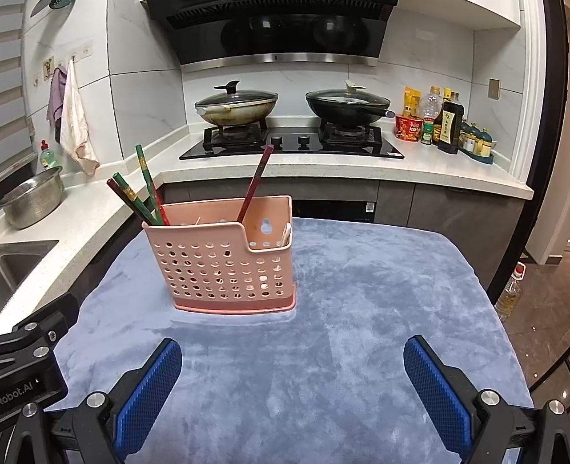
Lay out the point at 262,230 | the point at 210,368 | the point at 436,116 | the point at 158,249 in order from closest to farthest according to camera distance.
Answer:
the point at 210,368 < the point at 158,249 < the point at 262,230 < the point at 436,116

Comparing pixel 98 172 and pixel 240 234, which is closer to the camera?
pixel 240 234

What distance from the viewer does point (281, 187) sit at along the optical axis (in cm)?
82.5

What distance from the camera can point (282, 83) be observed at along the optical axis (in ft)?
3.817

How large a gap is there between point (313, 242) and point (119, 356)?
0.380 m

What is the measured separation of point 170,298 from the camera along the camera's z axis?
40.1 cm

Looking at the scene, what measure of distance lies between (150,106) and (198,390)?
1037 millimetres

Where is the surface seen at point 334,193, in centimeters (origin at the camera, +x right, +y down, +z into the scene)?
(14.8, -12.0, 82.4)

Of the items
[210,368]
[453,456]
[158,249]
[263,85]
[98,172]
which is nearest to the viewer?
[453,456]

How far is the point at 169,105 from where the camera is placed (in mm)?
1072

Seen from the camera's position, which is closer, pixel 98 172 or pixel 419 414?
pixel 419 414

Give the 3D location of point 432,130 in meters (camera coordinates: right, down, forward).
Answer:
(0.648, -0.471, 1.045)

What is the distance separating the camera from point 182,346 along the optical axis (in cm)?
32.1

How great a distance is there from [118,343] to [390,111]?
52.96 inches

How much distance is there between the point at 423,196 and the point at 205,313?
742 mm

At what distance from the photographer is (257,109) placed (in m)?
0.921

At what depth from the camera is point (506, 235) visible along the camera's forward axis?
33.14 inches

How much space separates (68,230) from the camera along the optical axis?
20.70 inches

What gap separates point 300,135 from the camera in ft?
3.494

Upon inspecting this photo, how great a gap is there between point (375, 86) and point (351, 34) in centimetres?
30.8

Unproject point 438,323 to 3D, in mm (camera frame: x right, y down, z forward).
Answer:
(210, 120, 319)

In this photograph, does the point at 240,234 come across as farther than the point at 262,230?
No

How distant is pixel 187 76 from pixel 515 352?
2.200 metres
